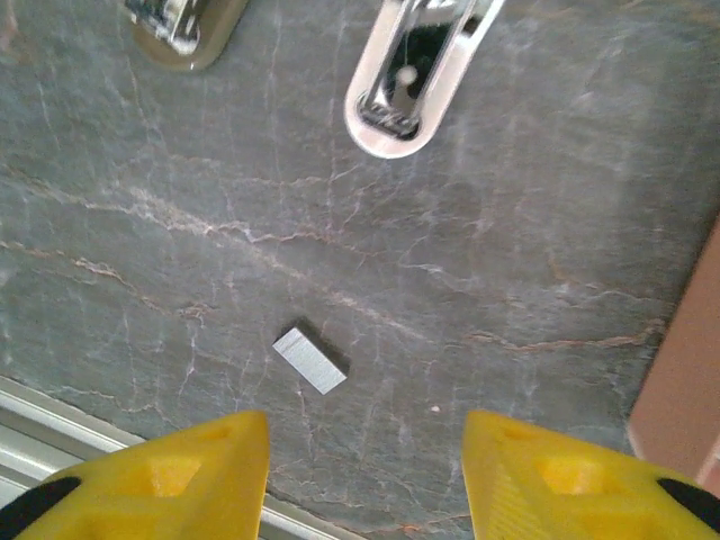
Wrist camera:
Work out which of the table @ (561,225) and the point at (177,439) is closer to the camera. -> The nearer one is the point at (177,439).
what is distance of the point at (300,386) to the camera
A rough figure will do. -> Depth: 0.17m.
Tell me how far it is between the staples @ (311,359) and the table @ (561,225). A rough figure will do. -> I get 0.10m.
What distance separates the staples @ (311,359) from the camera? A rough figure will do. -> The staples @ (311,359) sits about 0.16m away.
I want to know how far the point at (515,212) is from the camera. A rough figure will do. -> Approximately 0.14m.
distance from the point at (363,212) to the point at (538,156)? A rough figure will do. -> roughly 0.06m
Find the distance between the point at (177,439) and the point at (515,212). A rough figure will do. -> The distance is about 0.11m.
